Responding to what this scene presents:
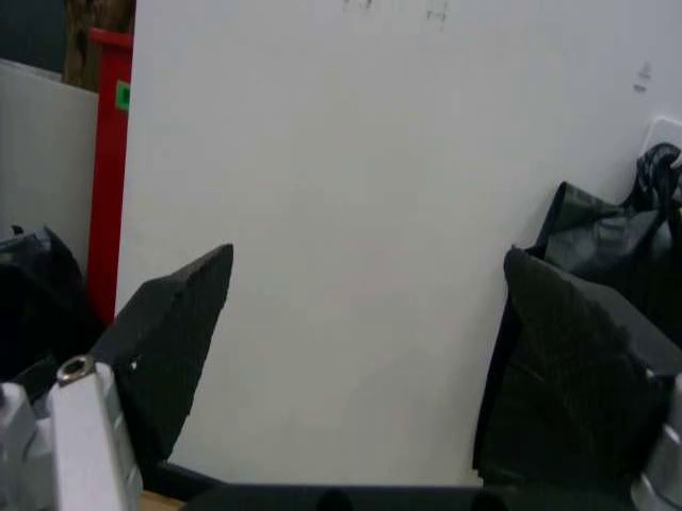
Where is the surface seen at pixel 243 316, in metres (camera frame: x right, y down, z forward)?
(-0.157, 0.071, 0.558)

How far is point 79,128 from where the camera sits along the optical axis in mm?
721

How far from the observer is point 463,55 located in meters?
0.478

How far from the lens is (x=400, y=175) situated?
50.8cm

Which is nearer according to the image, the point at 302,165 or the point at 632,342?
the point at 632,342

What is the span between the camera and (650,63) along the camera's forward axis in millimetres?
461

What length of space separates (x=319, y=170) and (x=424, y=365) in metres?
0.281

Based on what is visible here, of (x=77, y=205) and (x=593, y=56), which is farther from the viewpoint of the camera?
(x=77, y=205)

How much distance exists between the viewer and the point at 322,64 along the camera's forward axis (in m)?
0.494

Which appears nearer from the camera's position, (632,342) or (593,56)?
(632,342)

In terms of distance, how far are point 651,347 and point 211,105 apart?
543 millimetres

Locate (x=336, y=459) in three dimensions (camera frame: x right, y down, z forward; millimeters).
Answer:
(-8, 255, 583)

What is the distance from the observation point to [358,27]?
0.483 m

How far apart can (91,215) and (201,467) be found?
452mm

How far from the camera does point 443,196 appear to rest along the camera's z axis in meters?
0.507

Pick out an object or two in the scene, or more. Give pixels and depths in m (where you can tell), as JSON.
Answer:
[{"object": "red upright strip", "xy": [107, 159], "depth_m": 0.690}, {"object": "white hook plate", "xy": [666, 132]}, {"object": "screw", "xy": [75, 369]}, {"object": "garbage bag", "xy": [607, 240], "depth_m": 0.467}]

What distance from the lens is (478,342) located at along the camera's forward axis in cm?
53.4

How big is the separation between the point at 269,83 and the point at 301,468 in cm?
47.2
